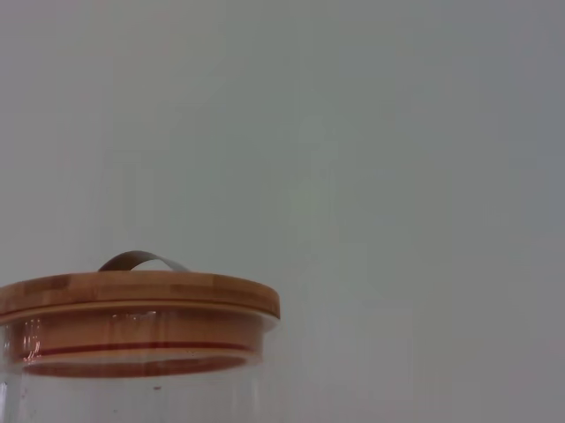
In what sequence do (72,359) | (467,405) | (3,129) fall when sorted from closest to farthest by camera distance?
(72,359) → (467,405) → (3,129)

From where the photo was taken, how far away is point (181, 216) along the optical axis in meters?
0.446

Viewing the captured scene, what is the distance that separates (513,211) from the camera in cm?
37.9

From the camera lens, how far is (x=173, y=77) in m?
0.478

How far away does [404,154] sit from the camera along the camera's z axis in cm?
41.0

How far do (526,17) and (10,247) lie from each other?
0.475 meters

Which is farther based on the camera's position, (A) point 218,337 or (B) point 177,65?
(B) point 177,65

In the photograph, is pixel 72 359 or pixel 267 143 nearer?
pixel 72 359

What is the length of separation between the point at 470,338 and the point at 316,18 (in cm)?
28.6

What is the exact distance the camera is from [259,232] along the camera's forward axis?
42.5 cm

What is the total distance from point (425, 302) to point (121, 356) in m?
0.228

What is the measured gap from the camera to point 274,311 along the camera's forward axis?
10.93 inches

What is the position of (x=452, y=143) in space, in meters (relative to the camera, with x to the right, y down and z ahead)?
(0.123, -0.053, 0.402)

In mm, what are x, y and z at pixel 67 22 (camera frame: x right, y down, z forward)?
(-212, -184, 519)

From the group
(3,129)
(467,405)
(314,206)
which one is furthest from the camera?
(3,129)

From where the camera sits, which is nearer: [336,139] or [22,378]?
[22,378]

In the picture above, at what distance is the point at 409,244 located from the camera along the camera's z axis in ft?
1.289

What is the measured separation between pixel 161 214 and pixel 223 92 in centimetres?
11.8

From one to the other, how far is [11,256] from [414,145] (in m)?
0.366

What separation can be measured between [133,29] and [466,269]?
1.188 feet

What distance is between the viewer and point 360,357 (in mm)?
383

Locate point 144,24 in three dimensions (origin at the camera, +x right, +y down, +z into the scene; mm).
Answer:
(-133, -176, 499)

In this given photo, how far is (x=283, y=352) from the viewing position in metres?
0.398
